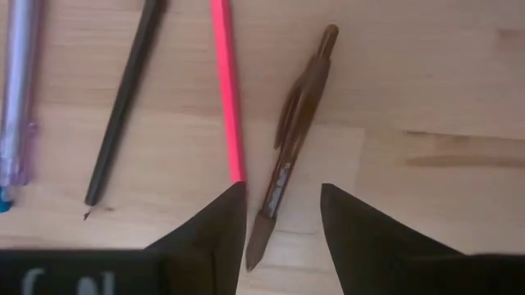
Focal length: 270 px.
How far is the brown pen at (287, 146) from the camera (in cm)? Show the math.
Physical span ≈ 1.3 cm
Edge pixels: (274, 142), (299, 150)
Span in the image = √((299 - 274)² + (150 - 142)²) = 26 px
Depth = focal length × physical span / span in the image = 270 × 1.3 / 26 = 13.5 cm
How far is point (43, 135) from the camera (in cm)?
14.8
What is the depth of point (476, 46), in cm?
11.2
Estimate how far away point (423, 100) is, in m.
0.122
